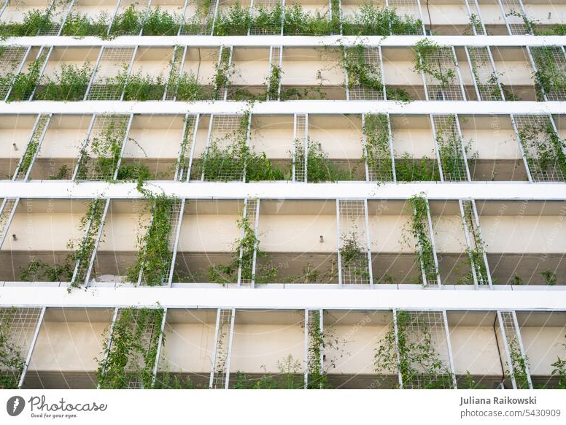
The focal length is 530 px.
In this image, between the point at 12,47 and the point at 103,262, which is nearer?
the point at 103,262

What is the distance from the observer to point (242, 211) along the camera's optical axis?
412 inches

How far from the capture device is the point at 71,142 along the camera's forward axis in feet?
39.1

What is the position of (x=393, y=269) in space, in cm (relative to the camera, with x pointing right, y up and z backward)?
(209, -108, -1004)

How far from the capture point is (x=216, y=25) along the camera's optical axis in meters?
13.4

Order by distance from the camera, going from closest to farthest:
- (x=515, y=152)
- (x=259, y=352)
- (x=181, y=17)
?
(x=259, y=352) → (x=515, y=152) → (x=181, y=17)

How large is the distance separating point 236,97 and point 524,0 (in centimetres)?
840

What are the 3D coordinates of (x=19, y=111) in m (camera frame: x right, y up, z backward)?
(-5.96, 2.28, -12.02)

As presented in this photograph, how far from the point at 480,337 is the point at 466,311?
590mm

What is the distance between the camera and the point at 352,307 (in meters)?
9.19

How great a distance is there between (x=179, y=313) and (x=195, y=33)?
7.50 metres

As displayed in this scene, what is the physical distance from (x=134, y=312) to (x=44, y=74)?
6931 millimetres

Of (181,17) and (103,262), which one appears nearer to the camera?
(103,262)

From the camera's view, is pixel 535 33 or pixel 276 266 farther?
pixel 535 33

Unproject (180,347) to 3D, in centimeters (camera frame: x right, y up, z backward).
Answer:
(-179, -235, -927)

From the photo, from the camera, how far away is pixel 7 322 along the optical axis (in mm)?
9304

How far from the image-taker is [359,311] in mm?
9194

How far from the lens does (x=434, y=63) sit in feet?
41.6

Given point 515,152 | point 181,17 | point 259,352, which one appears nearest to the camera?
point 259,352

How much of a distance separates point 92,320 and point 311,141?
227 inches

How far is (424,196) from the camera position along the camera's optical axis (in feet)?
34.3

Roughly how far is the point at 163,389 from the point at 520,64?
1098 cm

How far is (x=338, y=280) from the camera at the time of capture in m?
9.63
